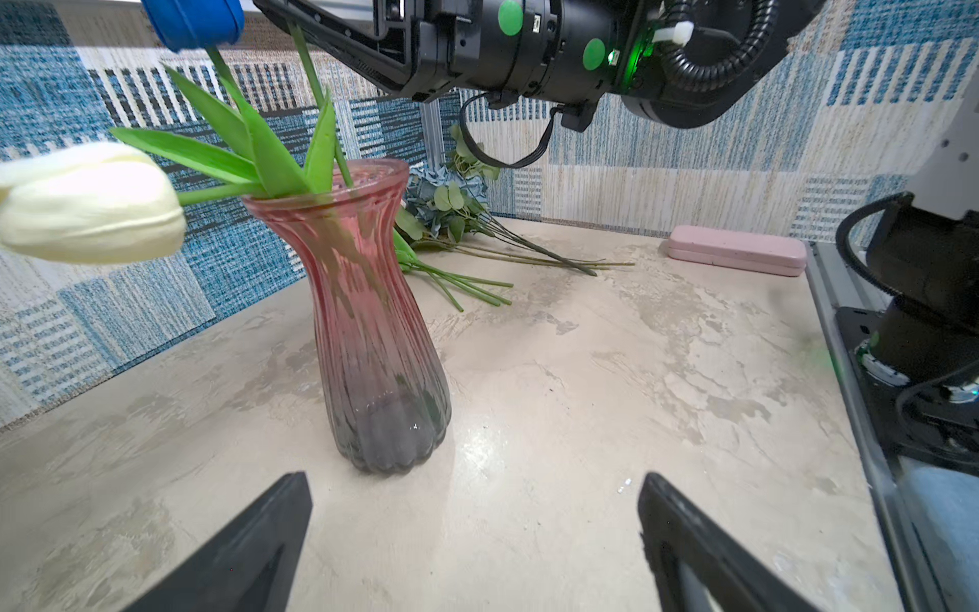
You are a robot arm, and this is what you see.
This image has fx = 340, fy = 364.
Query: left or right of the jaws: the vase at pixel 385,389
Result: Left.
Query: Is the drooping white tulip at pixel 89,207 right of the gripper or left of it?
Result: Left.
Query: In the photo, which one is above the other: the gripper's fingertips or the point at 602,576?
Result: The gripper's fingertips.
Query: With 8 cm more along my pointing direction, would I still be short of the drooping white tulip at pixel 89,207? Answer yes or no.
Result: No.
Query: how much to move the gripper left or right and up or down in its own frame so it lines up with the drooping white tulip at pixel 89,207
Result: Left by 11.3 cm, then up by 6.4 cm.
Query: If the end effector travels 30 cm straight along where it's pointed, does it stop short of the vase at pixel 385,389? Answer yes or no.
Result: No.
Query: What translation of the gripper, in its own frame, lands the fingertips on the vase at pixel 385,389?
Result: Left by 5.9 cm, then down by 8.1 cm, then forward by 13.3 cm.
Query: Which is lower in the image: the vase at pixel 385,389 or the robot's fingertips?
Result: The robot's fingertips.
